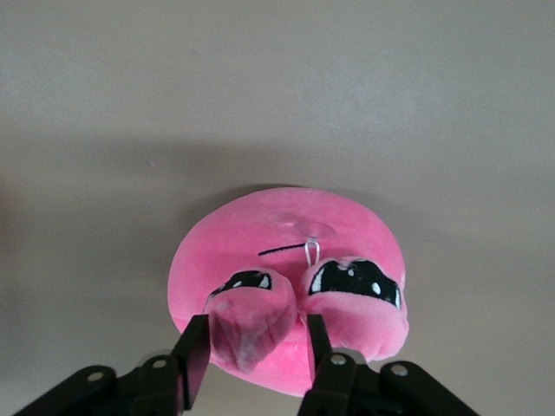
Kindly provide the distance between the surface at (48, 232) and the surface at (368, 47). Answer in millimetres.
356 millimetres

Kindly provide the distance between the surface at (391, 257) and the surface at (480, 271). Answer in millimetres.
160 millimetres

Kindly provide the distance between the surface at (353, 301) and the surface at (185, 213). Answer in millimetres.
215 millimetres

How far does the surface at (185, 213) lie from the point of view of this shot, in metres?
0.33 metres

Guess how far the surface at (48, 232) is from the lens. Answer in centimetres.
34 centimetres

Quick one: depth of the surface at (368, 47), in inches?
11 inches

